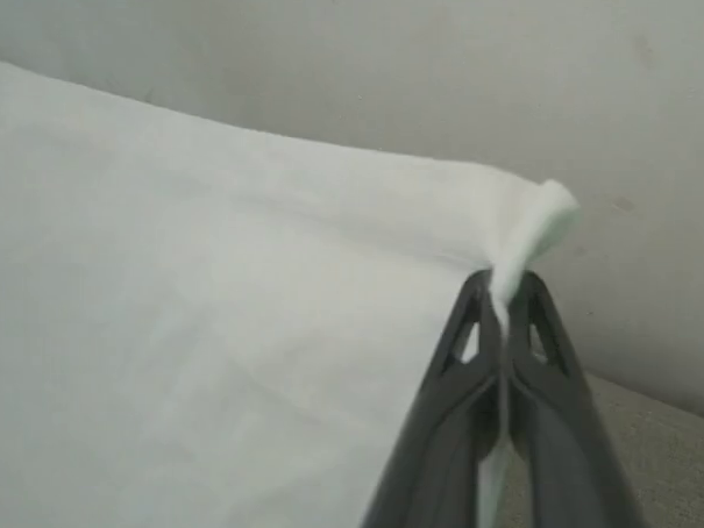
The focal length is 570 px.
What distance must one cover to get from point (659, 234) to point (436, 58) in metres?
0.14

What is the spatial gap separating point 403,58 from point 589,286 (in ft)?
0.55

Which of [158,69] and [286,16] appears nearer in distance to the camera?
[286,16]

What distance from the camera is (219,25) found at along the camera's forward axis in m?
0.32

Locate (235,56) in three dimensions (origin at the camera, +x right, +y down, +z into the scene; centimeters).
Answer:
(-6.2, -11.4, 32.9)

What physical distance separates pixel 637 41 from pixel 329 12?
0.14 m

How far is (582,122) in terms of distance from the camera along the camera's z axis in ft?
0.76

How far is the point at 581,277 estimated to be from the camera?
0.32 metres

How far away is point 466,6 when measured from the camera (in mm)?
219

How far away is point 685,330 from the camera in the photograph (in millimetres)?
302

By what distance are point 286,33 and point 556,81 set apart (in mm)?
140

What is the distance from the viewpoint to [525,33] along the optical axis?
0.21 metres

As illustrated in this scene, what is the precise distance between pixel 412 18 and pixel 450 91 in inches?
1.49

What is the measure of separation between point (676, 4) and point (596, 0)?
29 mm

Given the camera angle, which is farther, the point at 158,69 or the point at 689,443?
the point at 158,69

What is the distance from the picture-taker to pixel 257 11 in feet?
0.95

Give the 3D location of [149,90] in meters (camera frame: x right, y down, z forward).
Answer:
(-0.130, -0.115, 0.411)

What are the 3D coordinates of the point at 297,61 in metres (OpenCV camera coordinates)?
(-0.028, -0.105, 0.304)

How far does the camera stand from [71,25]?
398mm

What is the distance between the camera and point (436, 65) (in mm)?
253
